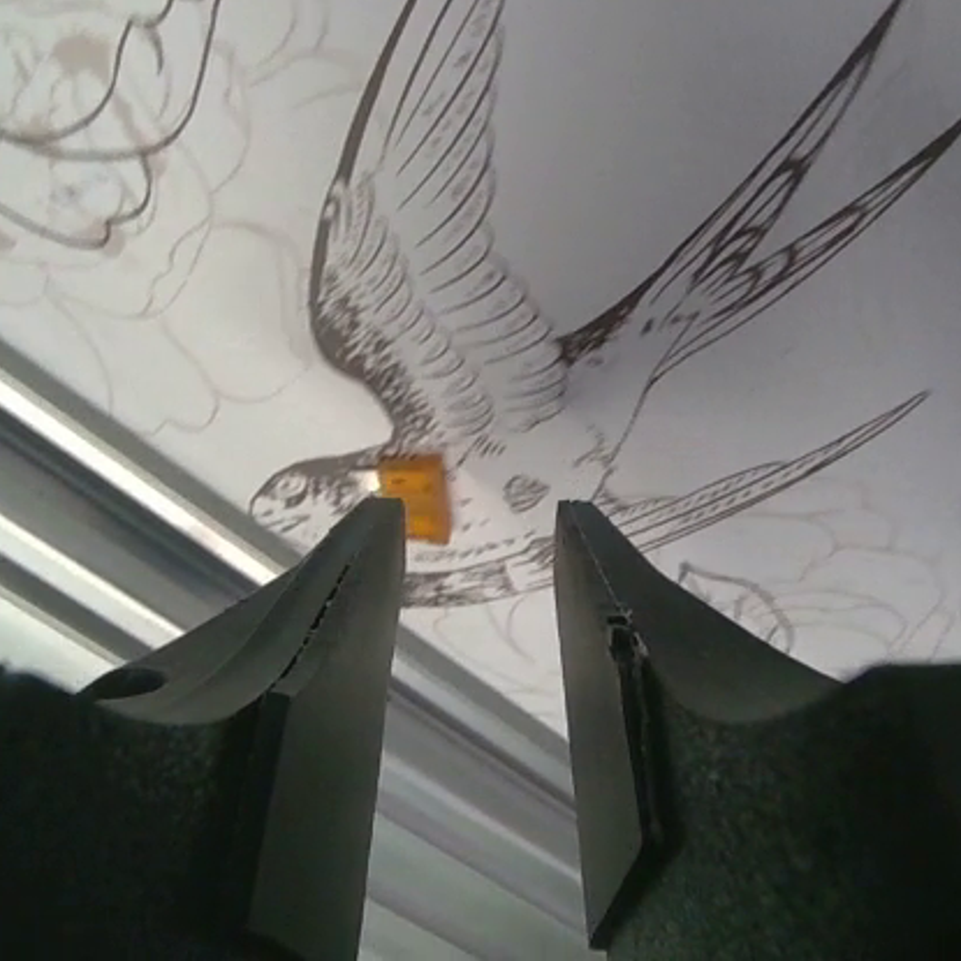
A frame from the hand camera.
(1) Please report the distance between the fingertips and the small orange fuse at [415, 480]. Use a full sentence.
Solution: Measured at the fingertips, my distance to the small orange fuse at [415, 480] is 3 centimetres.
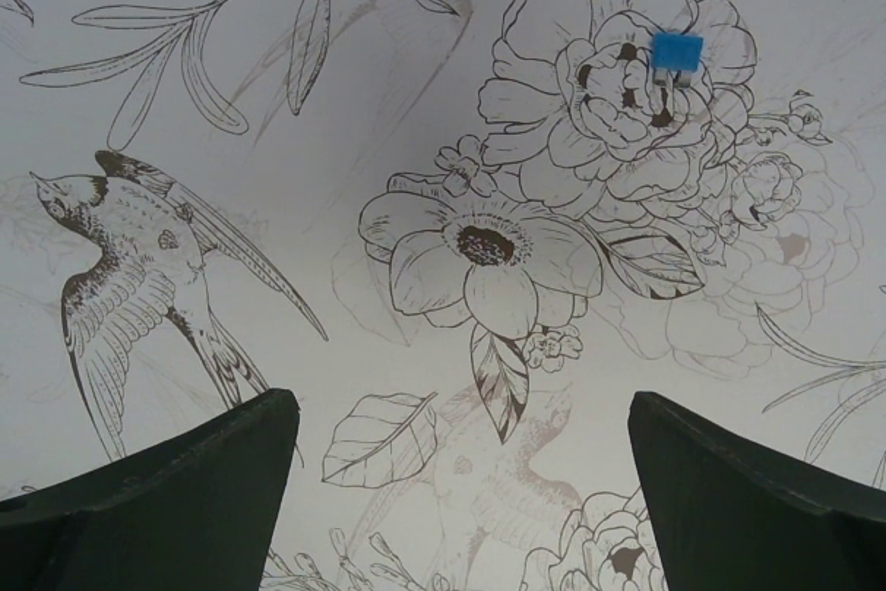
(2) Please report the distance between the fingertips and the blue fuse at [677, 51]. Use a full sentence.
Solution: Measured at the fingertips, my distance to the blue fuse at [677, 51] is 17 centimetres.
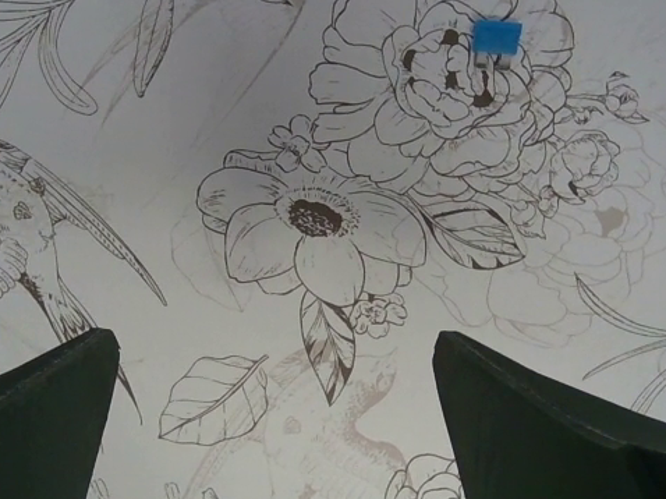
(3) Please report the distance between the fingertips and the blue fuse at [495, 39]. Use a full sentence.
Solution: Measured at the fingertips, my distance to the blue fuse at [495, 39] is 17 centimetres.
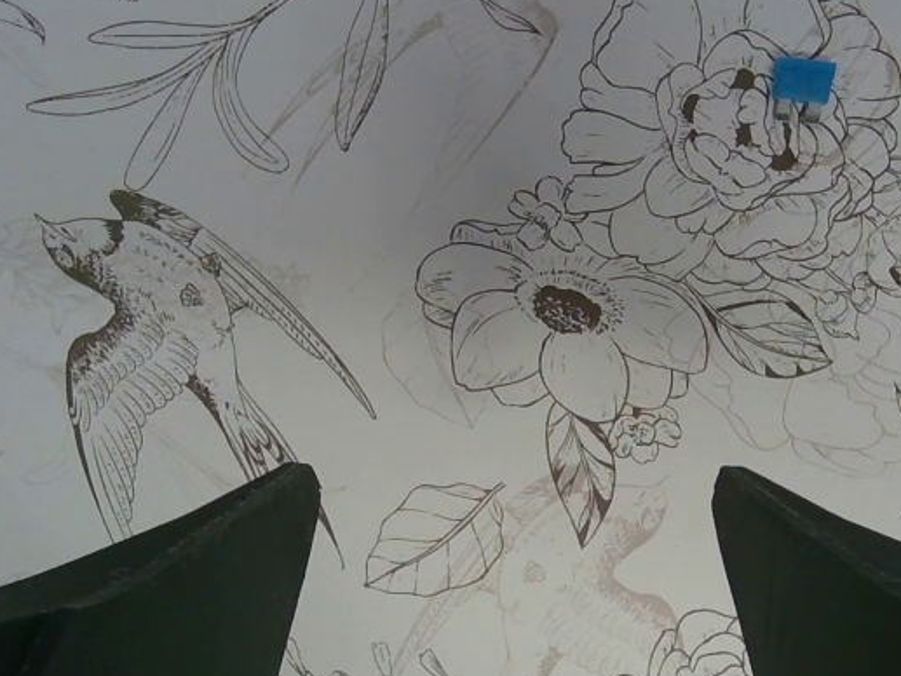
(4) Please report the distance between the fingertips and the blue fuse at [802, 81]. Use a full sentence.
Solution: Measured at the fingertips, my distance to the blue fuse at [802, 81] is 17 centimetres.
